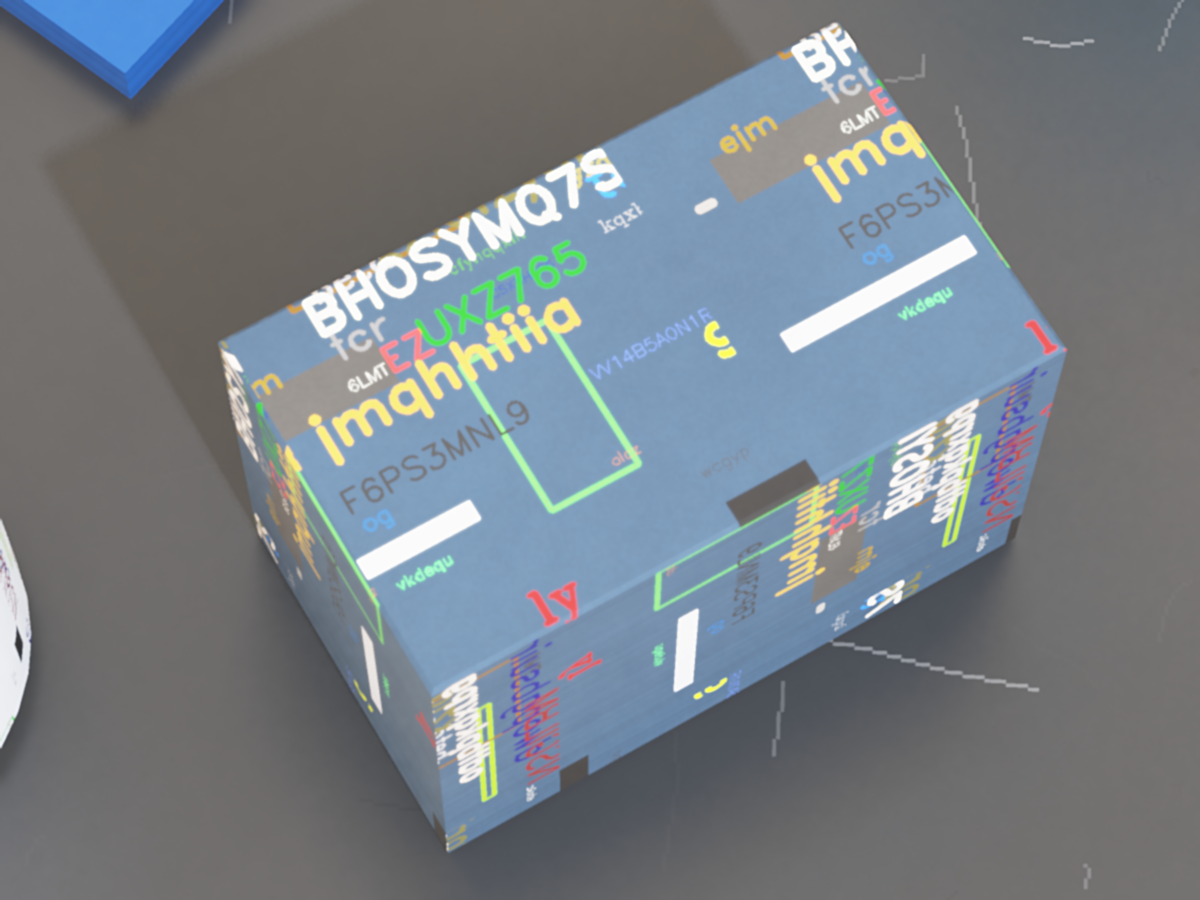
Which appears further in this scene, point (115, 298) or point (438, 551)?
point (115, 298)

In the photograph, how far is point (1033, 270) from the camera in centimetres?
68.3

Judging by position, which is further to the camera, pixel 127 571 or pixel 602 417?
pixel 127 571

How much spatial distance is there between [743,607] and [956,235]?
0.225ft

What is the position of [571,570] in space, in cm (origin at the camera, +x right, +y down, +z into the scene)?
(-0.4, 1.8, 57.6)

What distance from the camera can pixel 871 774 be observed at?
646mm

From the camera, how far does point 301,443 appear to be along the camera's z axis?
0.584 meters

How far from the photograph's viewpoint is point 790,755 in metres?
0.647

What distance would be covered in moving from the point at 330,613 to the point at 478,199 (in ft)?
0.318

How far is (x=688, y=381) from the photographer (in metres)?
0.588

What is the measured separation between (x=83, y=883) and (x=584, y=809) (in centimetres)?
8.4

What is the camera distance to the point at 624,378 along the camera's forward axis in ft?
1.929

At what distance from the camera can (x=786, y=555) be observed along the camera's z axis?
0.602 m

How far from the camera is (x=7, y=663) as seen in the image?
0.629m

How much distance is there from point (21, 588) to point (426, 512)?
0.096m

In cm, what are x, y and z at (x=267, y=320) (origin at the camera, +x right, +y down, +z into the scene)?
(-5.1, -2.0, 59.2)

